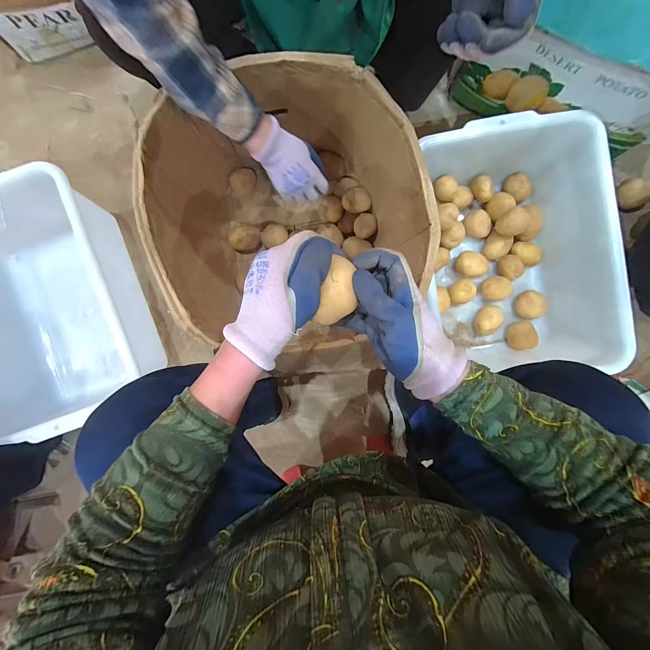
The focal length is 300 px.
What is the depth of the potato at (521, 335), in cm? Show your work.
Edge pixels: (505, 336), (538, 336)
Physical size ≈ 8.3 cm
Size in the image = 538 - 505 = 33 px
Distance from the camera = focal length · physical size / size in the image = 300 · 8.3 / 33 = 75.5 cm
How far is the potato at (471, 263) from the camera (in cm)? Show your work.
Edge pixels: (454, 264), (488, 264)
Physical size ≈ 8.5 cm
Size in the image = 488 - 454 = 34 px
Distance from the camera = focal length · physical size / size in the image = 300 · 8.5 / 34 = 75.0 cm
